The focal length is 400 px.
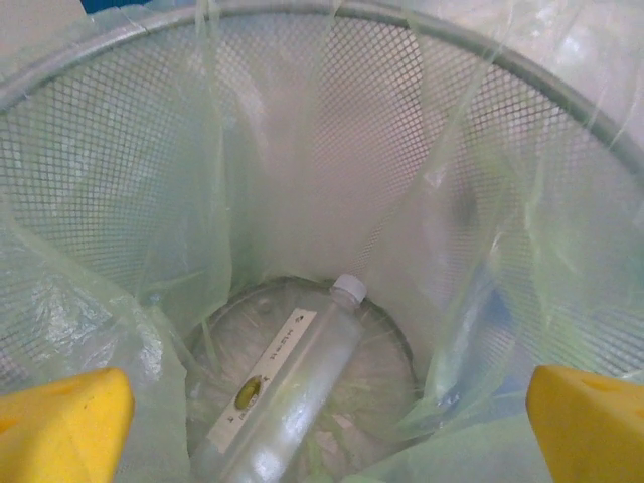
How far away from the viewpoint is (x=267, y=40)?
17.7 cm

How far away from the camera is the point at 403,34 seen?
0.591 ft

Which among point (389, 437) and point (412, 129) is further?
point (389, 437)

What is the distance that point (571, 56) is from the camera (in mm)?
156

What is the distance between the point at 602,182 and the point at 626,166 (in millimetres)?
10

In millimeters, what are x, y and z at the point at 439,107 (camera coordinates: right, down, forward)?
(59, -67, 198)

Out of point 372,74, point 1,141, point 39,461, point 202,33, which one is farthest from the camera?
point 372,74

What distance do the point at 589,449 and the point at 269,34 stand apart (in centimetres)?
18.2

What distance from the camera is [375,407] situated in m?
0.351

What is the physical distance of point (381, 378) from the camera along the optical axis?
14.28 inches

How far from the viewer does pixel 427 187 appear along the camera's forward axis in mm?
234

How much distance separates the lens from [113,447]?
87 millimetres

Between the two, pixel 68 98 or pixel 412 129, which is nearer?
pixel 68 98

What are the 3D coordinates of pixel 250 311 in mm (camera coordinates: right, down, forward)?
(-72, 70, 395)

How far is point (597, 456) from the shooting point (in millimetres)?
72

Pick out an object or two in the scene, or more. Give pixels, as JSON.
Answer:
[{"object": "bin", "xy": [122, 151]}, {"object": "white cap", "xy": [350, 288]}]

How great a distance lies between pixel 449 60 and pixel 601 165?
0.260ft

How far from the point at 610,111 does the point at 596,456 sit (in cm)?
13.2
